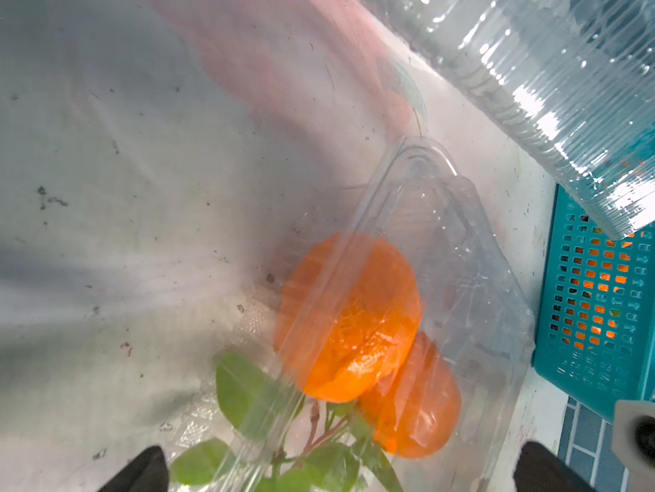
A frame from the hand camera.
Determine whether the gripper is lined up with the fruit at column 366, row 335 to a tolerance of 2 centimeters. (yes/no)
Yes.
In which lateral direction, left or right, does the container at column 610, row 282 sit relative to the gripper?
Right.
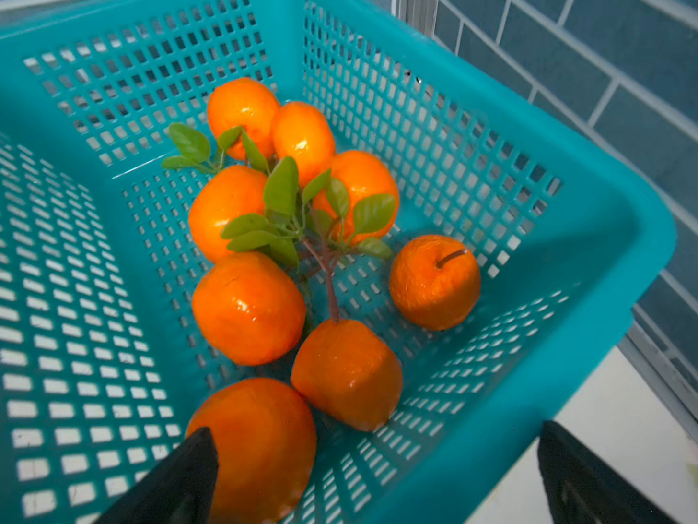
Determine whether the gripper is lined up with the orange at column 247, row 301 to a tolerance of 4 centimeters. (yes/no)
No.
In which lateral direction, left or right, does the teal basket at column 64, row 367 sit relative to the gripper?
Left.
